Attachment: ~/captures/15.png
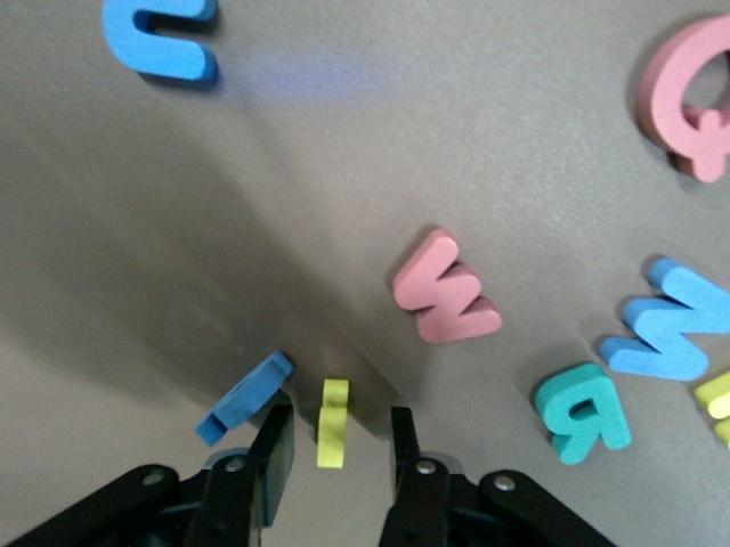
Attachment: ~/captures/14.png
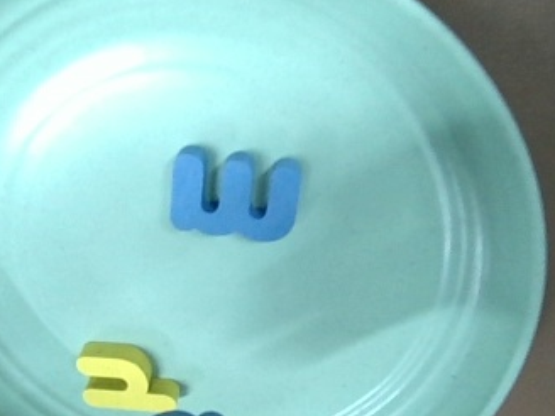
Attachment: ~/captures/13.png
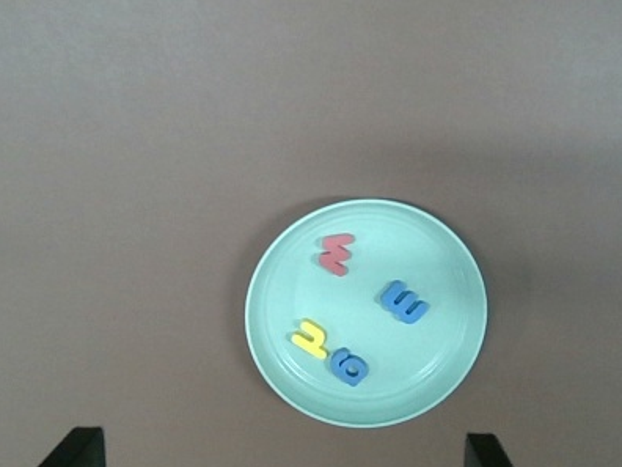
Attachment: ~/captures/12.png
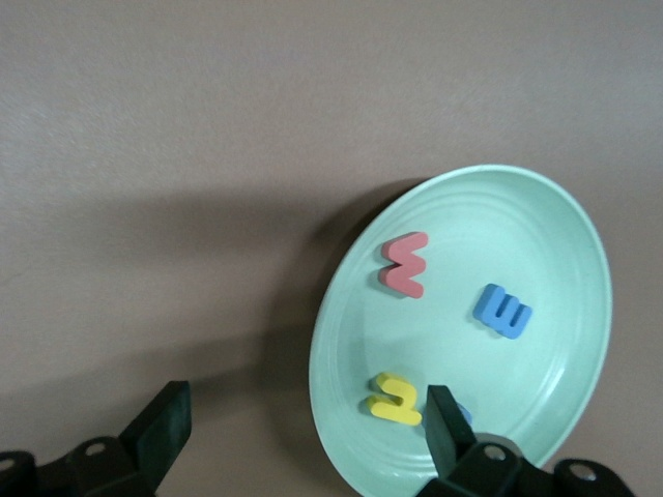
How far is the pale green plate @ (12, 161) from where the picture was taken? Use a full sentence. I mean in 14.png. Seen from the camera, the pale green plate @ (12, 161) lies at a depth of 19.6 centimeters.
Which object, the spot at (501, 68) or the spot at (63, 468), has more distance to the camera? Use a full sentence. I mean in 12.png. Given the spot at (501, 68) and the spot at (63, 468), the farther one from the lens is the spot at (501, 68).
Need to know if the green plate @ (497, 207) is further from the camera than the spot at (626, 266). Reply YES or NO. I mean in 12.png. NO
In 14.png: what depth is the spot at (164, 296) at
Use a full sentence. The spot at (164, 296) is at a depth of 21.3 centimeters.
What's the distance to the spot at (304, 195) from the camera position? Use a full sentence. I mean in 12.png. The spot at (304, 195) has a depth from the camera of 19.8 centimeters.
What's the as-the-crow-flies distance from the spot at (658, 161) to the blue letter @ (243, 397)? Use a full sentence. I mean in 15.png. Going straight from the spot at (658, 161) to the blue letter @ (243, 397) covers 14.0 centimeters.
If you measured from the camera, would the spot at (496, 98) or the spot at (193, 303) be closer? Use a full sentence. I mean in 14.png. In the depth comparison of the spot at (496, 98) and the spot at (193, 303), the closer one is the spot at (496, 98).
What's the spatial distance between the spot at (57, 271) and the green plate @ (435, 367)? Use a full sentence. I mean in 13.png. In the real scene, the spot at (57, 271) and the green plate @ (435, 367) are separated by 33.0 centimeters, point to point.
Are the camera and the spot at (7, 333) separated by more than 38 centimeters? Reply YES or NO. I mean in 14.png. NO
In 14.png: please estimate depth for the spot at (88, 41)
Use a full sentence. The spot at (88, 41) has a depth from the camera of 17.9 centimeters.
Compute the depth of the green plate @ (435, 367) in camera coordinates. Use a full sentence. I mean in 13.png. The depth of the green plate @ (435, 367) is 52.2 centimeters.
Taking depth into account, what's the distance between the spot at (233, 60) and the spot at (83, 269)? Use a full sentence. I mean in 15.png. The spot at (83, 269) lies at a distance from the spot at (233, 60) of about 7.9 centimeters.
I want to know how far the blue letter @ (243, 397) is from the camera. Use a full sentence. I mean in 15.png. The distance from the camera to the blue letter @ (243, 397) comes out to 13.9 centimeters.
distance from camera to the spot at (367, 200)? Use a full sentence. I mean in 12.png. The z-distance from the camera to the spot at (367, 200) is 21.1 centimeters.
